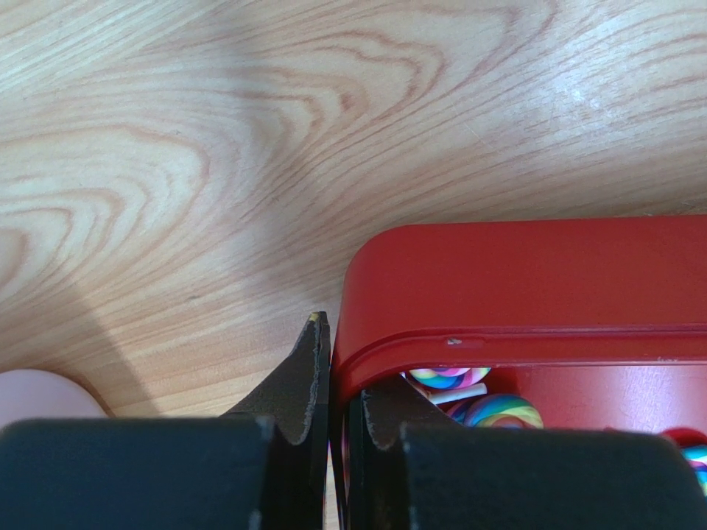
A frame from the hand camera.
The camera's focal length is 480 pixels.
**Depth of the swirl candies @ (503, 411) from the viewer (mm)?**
about 154 millimetres

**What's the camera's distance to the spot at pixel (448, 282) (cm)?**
about 11.3 centimetres

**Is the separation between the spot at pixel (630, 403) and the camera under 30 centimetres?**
yes

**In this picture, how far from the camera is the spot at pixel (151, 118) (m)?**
about 0.134 metres

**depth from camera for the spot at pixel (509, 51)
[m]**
about 0.125 metres

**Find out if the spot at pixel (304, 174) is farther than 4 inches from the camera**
yes

